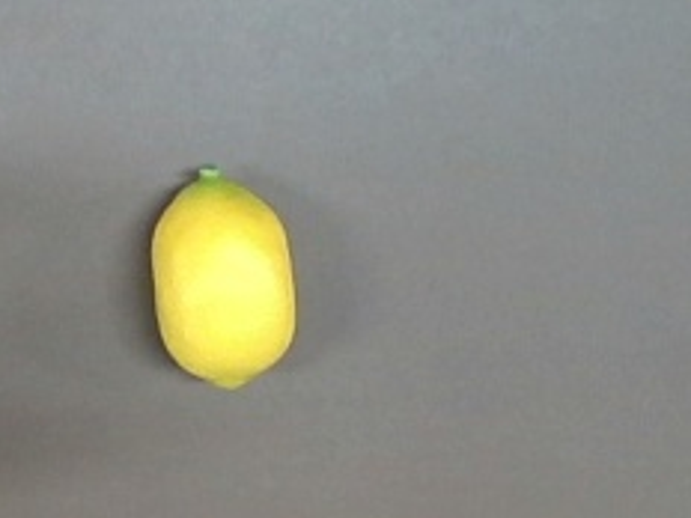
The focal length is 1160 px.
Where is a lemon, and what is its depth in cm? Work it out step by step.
Position in the image: (221, 257)
Opposite edges: (223, 174), (223, 385)
Size in pixels = 385 - 174 = 211 px
True size ≈ 8.8 cm
Distance = focal length * true size / size in pixels = 1160 * 8.8 / 211 = 48.4 cm
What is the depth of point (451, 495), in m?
0.553
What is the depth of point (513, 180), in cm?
51.4
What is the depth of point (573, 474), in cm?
55.3
